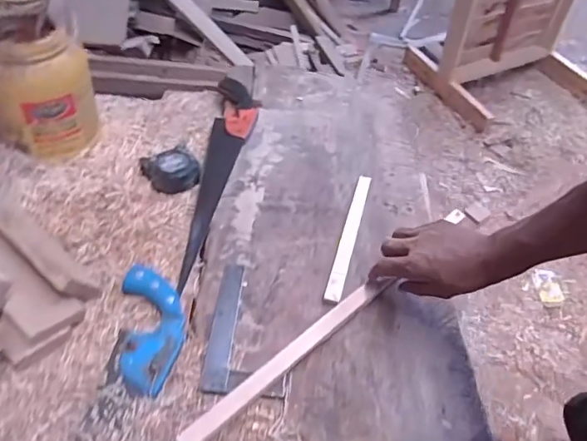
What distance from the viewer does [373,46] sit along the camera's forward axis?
2636 millimetres

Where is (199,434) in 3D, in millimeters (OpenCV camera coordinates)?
(-100, 228, 507)

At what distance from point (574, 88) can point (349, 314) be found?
2.34m

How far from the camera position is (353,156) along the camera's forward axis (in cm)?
86.6

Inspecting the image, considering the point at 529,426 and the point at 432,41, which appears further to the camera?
the point at 432,41

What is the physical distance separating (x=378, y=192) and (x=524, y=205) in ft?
4.26

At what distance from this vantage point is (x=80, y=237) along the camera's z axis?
0.70 metres

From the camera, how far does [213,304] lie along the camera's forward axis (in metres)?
0.65

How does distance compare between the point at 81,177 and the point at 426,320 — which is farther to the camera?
the point at 81,177

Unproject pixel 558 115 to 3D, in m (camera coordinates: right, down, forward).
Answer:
(1.273, -0.506, 2.288)

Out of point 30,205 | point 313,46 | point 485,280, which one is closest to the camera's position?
point 485,280

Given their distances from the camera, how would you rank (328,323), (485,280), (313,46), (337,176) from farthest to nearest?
(313,46), (337,176), (328,323), (485,280)

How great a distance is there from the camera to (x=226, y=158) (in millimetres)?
857

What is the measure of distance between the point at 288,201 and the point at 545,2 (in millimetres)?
2287

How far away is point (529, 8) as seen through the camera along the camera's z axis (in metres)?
2.37

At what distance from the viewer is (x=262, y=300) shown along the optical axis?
649 millimetres

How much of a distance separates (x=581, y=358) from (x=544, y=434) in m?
0.32

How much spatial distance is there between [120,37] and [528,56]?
212.1cm

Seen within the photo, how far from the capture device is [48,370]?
1.815 ft

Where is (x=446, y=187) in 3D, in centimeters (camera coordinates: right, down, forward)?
(61.6, -13.2, 191.0)

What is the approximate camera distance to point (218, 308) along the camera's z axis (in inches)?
25.29

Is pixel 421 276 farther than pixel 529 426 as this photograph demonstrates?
No

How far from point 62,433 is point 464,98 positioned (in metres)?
2.15
